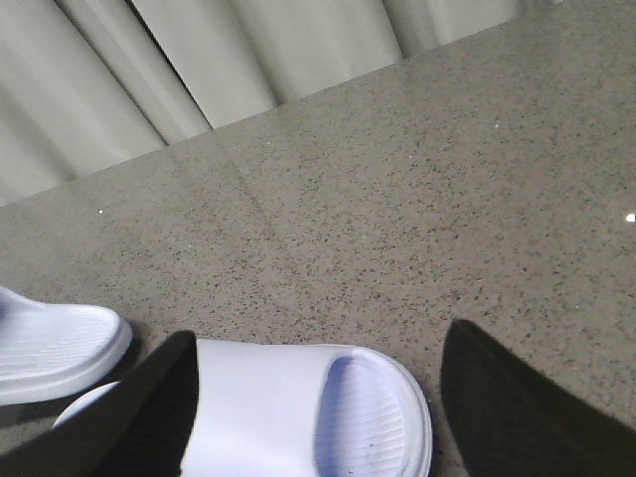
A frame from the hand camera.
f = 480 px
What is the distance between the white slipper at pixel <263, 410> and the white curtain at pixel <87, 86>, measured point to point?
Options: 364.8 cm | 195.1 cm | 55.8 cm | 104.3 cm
55.8 cm

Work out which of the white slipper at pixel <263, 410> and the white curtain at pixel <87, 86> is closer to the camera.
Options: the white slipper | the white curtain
the white slipper

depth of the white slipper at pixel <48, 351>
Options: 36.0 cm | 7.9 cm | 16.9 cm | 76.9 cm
36.0 cm

